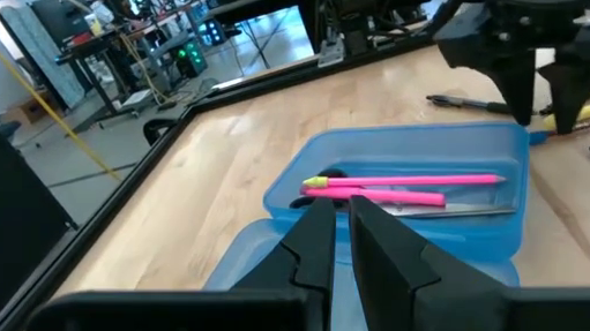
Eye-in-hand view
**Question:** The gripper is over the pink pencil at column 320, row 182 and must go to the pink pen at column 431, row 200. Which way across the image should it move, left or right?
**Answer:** Right.

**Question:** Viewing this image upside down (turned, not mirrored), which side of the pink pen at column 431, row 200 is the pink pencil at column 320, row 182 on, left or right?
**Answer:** Right.

